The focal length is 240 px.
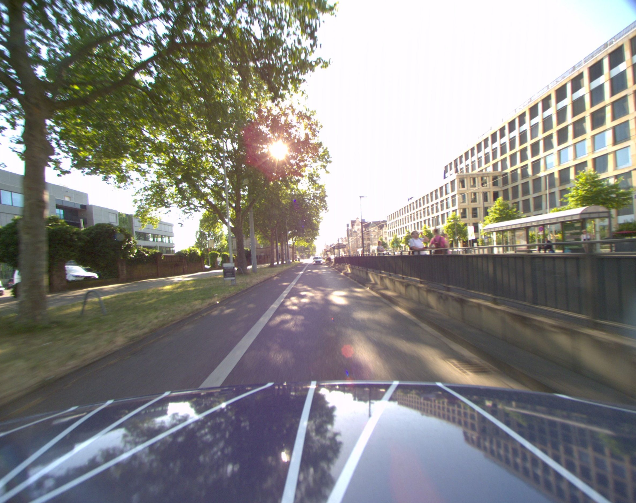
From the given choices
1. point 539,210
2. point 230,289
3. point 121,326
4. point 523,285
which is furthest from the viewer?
point 539,210

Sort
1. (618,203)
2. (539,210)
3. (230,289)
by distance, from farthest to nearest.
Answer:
(539,210)
(618,203)
(230,289)

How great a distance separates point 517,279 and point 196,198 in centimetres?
946

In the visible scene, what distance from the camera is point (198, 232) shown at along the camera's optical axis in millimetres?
64606

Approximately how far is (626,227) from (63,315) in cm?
5558

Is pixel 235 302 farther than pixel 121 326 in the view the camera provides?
Yes

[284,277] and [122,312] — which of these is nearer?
[122,312]

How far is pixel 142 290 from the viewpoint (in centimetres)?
1406

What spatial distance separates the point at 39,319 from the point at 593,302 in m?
9.51

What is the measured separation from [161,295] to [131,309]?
303 centimetres

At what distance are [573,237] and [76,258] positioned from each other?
33.3 m

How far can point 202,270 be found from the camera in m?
32.5

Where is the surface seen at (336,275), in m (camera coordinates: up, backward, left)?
(-2.01, -19.67, -1.51)

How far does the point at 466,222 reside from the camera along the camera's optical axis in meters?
60.3

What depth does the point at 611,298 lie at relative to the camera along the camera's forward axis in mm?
2397

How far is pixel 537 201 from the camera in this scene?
51.9 meters

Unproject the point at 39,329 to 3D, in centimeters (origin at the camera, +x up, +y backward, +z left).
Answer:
(-171, -521, 615)

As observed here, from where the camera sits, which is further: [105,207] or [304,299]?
[105,207]

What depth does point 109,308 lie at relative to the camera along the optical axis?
333 inches

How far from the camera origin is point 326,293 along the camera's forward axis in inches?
417

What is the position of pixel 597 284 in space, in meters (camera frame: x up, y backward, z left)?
(-0.33, -2.48, -2.81)

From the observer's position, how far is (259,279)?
55.6ft

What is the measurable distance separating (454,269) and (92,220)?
73.6 meters
